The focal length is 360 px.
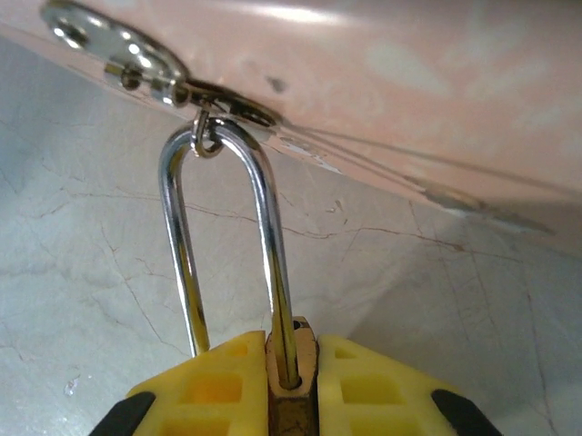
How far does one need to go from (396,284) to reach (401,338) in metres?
0.014

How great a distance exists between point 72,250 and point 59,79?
0.300 ft

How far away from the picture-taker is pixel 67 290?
0.159 metres

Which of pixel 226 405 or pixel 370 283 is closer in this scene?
pixel 226 405

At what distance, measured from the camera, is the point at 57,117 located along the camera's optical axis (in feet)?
0.589

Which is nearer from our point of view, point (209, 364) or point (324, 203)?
point (209, 364)

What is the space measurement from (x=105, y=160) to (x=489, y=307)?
156 millimetres

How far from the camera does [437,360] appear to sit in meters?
0.091

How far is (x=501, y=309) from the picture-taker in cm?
8.6

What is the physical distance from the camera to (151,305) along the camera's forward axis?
13.6 centimetres

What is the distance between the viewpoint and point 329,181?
110mm

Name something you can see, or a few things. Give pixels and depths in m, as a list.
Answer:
- tiny brass padlock [291, 410]: 0.068 m
- thin silver shackle [274, 263]: 0.067 m

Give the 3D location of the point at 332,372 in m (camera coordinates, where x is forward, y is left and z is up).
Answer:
(0.070, -0.009, -0.030)

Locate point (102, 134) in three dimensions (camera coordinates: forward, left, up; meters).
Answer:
(0.162, 0.084, 0.039)

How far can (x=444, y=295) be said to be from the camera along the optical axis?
92 mm

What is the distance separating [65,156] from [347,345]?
6.43 inches

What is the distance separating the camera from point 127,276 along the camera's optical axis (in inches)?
5.64

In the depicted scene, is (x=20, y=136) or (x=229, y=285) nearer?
(x=229, y=285)
